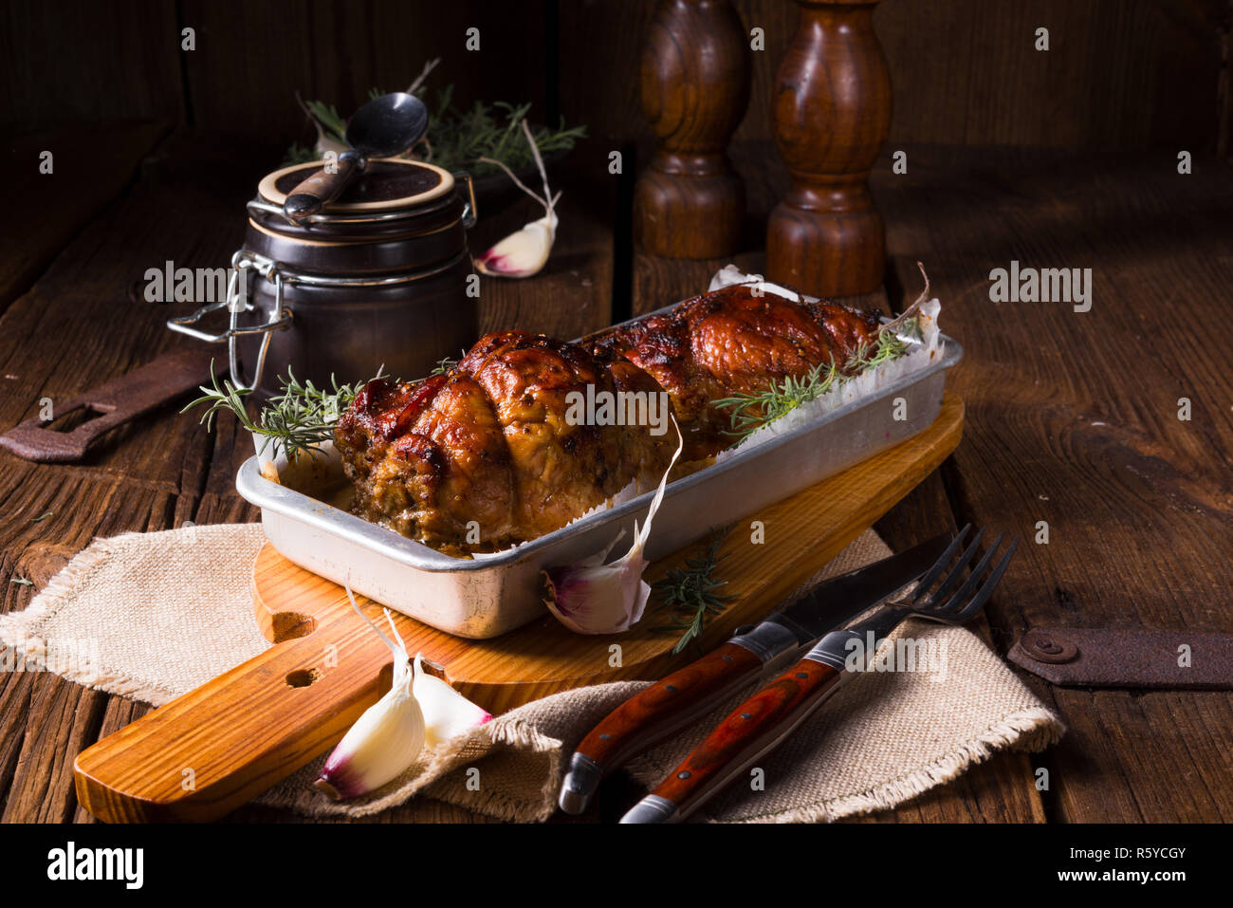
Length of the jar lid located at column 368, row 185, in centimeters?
9.4 cm.
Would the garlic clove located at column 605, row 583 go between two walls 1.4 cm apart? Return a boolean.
False
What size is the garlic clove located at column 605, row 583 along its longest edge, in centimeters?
8.5 cm.
